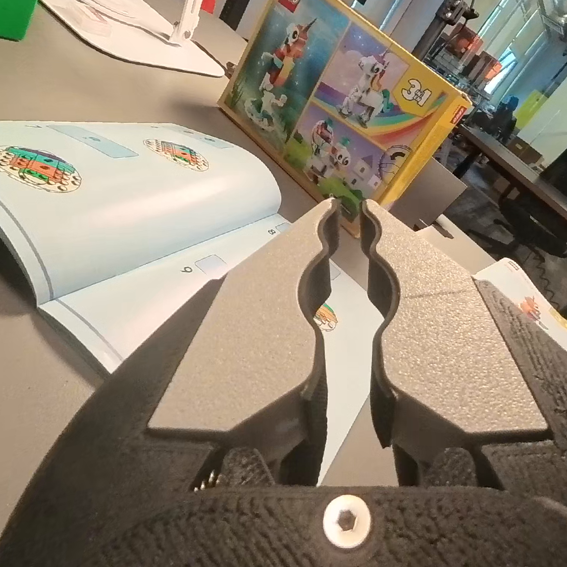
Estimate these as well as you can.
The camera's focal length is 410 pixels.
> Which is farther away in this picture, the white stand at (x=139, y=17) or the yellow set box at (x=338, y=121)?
The white stand
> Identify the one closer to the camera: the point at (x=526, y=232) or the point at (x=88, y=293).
The point at (x=88, y=293)
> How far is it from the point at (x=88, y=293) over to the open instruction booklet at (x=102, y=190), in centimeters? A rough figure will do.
5 centimetres
